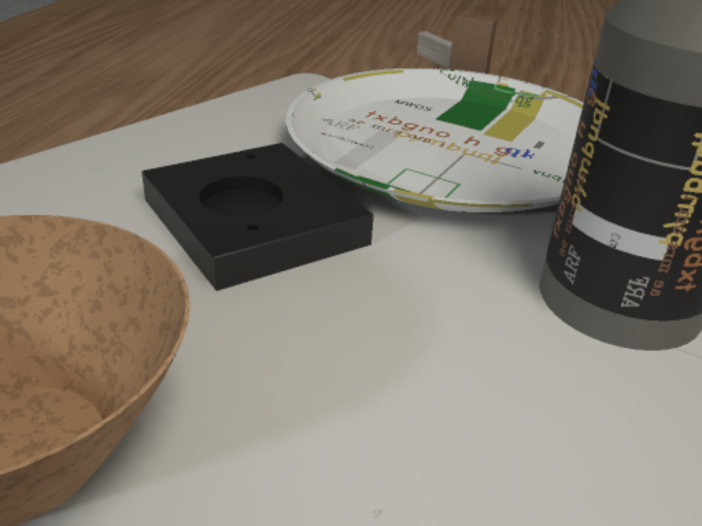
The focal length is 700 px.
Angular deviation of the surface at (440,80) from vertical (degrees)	49
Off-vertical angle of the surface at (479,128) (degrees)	90
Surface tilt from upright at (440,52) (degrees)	0
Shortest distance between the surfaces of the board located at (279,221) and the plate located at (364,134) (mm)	4
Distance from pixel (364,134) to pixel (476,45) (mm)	131
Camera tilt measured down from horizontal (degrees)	33
